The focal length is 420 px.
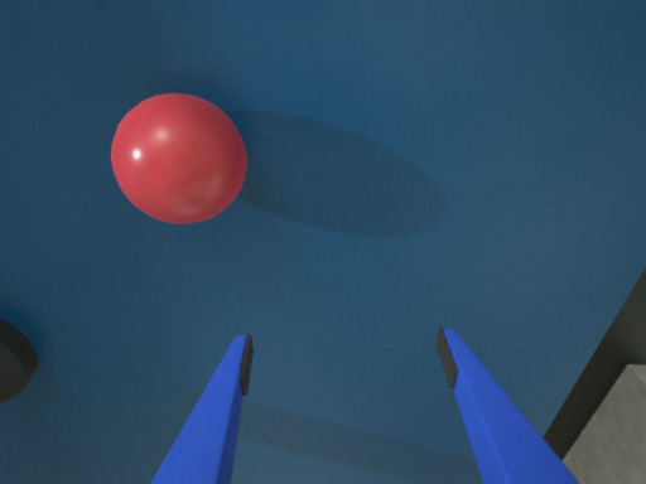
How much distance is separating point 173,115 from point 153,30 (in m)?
0.061

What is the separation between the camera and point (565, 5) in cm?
22.2

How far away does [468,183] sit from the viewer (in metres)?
0.275

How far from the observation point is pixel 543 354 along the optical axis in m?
0.366

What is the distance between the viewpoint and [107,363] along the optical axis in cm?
34.7

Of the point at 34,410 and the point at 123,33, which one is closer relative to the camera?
the point at 123,33

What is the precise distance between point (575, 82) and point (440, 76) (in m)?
0.079

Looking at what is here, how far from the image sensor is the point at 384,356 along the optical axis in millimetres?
357

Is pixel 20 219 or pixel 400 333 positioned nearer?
pixel 20 219

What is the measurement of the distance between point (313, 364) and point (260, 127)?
206 millimetres

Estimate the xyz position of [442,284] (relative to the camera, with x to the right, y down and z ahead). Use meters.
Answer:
(0.090, 0.032, 0.319)

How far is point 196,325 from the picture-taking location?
32.9 centimetres

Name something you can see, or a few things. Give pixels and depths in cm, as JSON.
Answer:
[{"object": "ball", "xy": [178, 158], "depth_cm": 19.1}]

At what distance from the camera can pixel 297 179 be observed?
0.878ft

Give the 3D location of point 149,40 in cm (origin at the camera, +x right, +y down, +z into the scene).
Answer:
(-9.1, -10.5, 22.2)

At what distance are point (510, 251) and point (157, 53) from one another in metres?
0.260

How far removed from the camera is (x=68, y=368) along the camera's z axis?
348 millimetres

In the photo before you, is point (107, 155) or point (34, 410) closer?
point (107, 155)
